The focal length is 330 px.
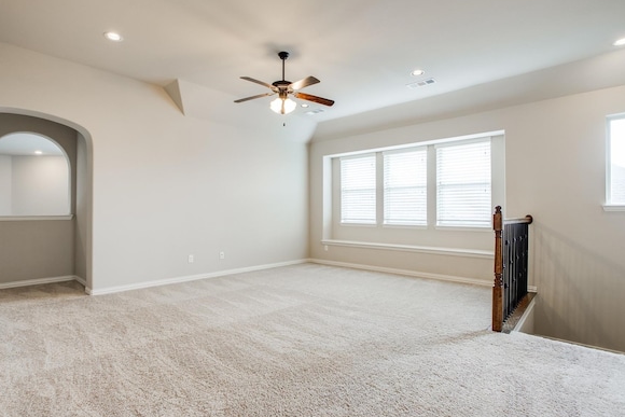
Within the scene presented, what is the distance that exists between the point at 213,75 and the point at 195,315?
127 inches

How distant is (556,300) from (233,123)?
5.64 metres

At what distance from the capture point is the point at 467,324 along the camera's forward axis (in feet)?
11.3

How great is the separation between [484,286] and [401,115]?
3.16m

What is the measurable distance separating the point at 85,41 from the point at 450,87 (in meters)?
4.89

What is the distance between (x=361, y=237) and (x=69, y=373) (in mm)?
5589

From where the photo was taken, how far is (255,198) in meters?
6.44

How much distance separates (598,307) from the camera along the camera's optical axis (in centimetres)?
418

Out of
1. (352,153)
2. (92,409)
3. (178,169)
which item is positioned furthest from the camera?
(352,153)

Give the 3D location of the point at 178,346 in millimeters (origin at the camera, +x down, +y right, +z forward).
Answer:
(1195, -1166, 2819)

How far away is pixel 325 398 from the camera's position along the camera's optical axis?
207 cm

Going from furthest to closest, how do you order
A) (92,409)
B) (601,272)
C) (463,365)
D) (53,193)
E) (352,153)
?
(53,193) → (352,153) → (601,272) → (463,365) → (92,409)

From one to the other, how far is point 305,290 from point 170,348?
2.34m

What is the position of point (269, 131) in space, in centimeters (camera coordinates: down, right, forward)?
(-154, -87, 663)

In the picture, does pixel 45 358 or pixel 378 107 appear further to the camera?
pixel 378 107

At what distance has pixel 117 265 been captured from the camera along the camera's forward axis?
182 inches

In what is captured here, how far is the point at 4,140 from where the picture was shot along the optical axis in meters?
7.35

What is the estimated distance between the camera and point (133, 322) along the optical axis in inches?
133

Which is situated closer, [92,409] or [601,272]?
[92,409]

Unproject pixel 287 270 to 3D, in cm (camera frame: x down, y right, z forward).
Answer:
(120, -50, 634)

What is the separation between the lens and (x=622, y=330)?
4029 millimetres

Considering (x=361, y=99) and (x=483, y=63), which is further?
(x=361, y=99)

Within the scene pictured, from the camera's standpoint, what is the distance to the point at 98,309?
12.5 feet
